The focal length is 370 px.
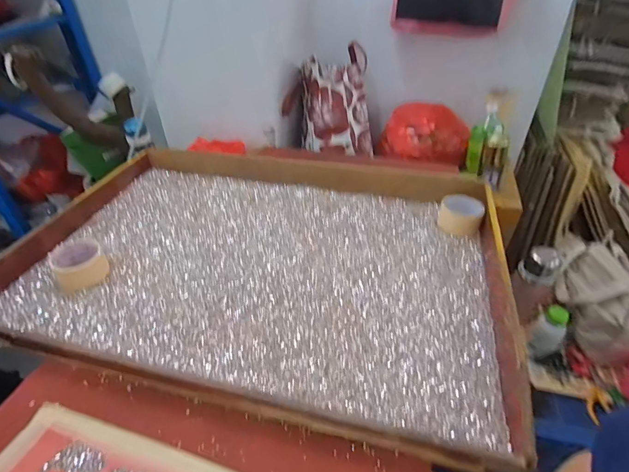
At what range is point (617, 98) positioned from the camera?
1703 millimetres

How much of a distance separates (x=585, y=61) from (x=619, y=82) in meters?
0.16

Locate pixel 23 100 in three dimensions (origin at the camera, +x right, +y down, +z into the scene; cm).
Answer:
(-100.6, -46.7, 126.5)

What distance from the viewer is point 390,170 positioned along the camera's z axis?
93.8 centimetres

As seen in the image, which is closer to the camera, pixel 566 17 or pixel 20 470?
pixel 20 470

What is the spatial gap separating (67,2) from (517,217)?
1.78 m

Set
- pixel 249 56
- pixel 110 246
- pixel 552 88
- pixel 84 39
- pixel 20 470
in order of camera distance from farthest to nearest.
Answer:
1. pixel 84 39
2. pixel 552 88
3. pixel 249 56
4. pixel 110 246
5. pixel 20 470

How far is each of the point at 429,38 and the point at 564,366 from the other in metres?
0.97

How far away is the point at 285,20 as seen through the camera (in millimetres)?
1176

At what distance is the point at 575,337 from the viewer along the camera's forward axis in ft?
2.92

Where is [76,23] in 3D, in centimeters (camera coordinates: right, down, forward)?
(-93.9, -83.6, 145.9)

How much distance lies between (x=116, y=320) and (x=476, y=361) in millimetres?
585

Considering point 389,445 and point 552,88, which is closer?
point 389,445

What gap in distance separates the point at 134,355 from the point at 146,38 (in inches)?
37.95

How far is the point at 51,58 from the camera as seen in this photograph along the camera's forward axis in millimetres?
1484

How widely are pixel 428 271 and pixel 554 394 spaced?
433 millimetres

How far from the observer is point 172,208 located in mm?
896

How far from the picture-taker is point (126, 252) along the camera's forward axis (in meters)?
0.76

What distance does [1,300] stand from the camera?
0.66m

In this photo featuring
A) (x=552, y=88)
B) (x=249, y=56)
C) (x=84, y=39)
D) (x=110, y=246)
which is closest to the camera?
(x=110, y=246)

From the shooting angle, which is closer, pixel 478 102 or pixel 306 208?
pixel 306 208

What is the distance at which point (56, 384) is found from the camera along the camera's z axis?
0.54 meters

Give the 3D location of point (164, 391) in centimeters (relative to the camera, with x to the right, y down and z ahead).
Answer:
(-22.2, 23.0, 53.4)
